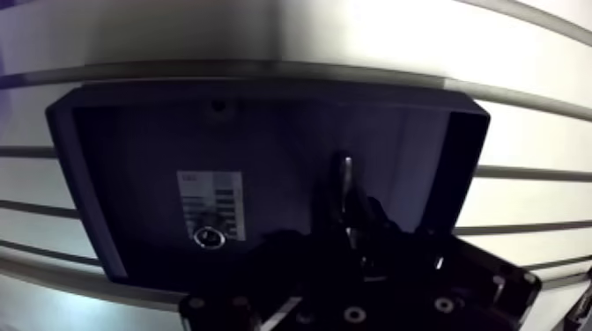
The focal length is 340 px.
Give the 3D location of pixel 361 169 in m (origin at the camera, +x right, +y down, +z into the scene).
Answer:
(0.041, 0.000, 0.175)

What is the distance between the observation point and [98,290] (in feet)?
0.79

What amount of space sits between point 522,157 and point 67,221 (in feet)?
1.05

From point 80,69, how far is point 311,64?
124 millimetres

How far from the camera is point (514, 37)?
0.459 ft

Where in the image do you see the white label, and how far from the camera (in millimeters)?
(209, 202), 187 millimeters

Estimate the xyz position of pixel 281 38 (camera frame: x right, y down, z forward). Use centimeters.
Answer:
(-0.1, -6.0, 14.7)

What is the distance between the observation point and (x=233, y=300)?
96 mm

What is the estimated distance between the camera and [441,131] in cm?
16.3

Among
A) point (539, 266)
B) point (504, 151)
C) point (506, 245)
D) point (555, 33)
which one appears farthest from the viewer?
point (539, 266)

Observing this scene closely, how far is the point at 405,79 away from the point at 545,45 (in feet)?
0.31

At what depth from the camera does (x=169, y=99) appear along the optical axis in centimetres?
13.3

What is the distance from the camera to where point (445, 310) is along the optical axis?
7.8 cm

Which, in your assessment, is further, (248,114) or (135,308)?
(135,308)

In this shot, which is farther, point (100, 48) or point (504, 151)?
point (504, 151)

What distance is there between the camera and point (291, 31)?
0.14 m

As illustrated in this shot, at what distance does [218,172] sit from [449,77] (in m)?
0.13

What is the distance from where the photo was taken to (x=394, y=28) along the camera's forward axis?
0.470 feet
